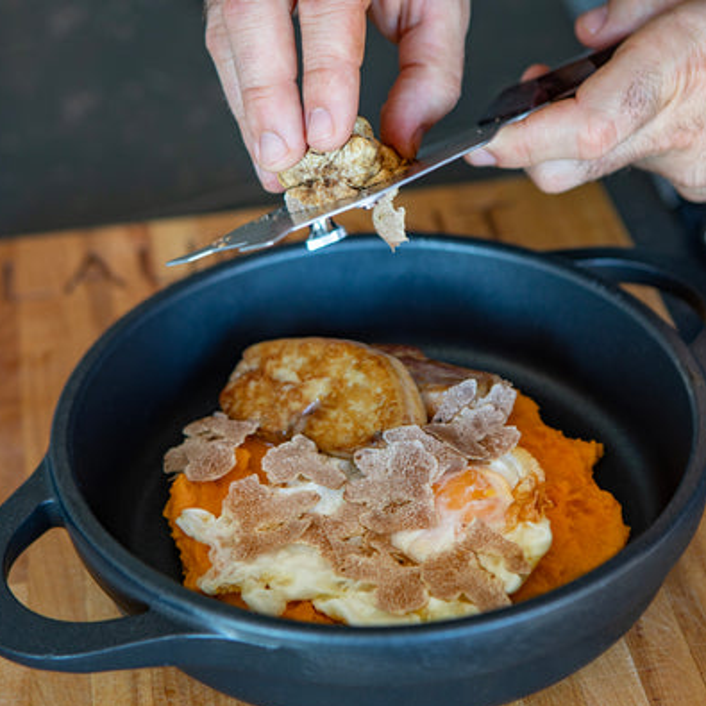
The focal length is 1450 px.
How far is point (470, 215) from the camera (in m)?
0.72
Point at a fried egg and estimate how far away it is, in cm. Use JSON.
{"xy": [360, 597], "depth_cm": 47.2}
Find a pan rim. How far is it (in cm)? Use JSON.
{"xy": [358, 637], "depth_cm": 42.4}
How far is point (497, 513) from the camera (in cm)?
49.1
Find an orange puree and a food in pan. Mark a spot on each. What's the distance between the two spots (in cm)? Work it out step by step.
Orange puree: pixel (558, 501), depth ≈ 51.0 cm
Food in pan: pixel (379, 488), depth ≈ 49.2 cm
Offset across the image ≈ 6.3 cm
Depth offset = 51.0 - 49.2 = 1.8 cm
Straight-line distance = sqrt(offset across the image^2 + depth offset^2) = sqrt(6.3^2 + 1.8^2) = 6.6 cm
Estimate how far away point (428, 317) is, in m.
0.61
